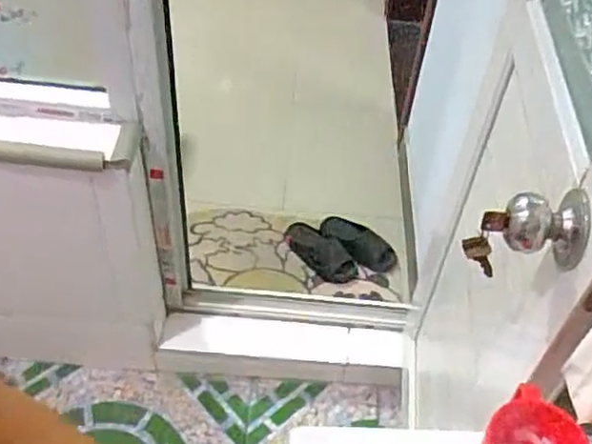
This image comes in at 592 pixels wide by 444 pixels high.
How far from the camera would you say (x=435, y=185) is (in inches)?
55.59

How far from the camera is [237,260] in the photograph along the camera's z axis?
5.964 feet

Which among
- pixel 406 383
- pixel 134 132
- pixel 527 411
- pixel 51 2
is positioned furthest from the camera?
pixel 406 383

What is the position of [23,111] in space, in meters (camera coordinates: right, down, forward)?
(-0.469, -0.189, 1.105)

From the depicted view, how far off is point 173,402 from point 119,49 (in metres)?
0.790

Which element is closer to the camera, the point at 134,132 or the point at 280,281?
the point at 134,132

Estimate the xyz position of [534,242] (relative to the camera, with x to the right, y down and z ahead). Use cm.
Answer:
(20.9, 1.8, 54.8)

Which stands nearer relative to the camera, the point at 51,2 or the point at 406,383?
the point at 51,2

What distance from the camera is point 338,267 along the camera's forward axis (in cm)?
179.7

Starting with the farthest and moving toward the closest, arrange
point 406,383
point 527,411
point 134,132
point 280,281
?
point 280,281, point 406,383, point 134,132, point 527,411

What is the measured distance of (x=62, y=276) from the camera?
4.587 ft

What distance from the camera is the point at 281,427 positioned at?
4.586 ft

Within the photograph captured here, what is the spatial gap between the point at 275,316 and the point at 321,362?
151 mm

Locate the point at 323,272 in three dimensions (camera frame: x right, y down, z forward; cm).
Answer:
(7.9, 14.2, 179.6)

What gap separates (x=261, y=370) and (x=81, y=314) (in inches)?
16.72

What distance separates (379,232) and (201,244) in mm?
515

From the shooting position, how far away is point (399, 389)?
1.398 m

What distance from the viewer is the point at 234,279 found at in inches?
70.42

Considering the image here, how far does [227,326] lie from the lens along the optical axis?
4.783 feet

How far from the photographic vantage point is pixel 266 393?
147.0 centimetres

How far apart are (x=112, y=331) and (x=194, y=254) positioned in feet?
1.370

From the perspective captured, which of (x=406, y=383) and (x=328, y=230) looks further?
(x=328, y=230)

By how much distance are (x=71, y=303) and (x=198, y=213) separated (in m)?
0.529
